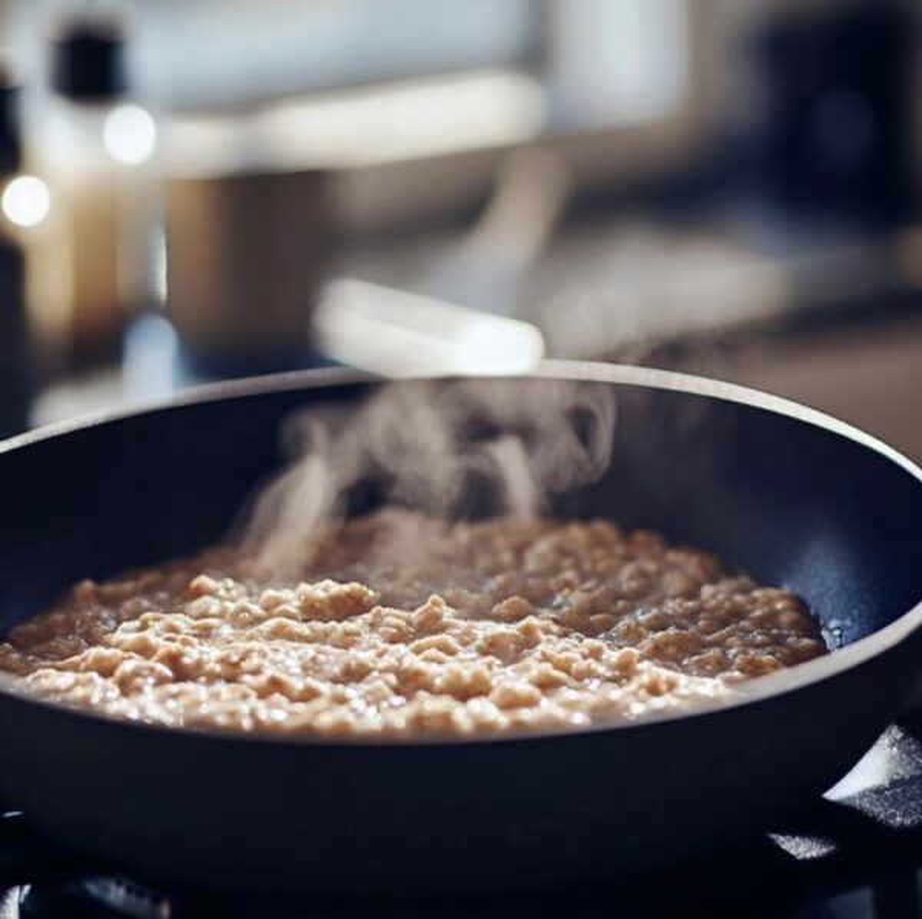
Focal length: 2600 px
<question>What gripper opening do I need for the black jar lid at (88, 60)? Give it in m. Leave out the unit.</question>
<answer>0.041</answer>
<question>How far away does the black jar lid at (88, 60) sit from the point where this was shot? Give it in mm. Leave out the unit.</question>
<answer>1404</answer>
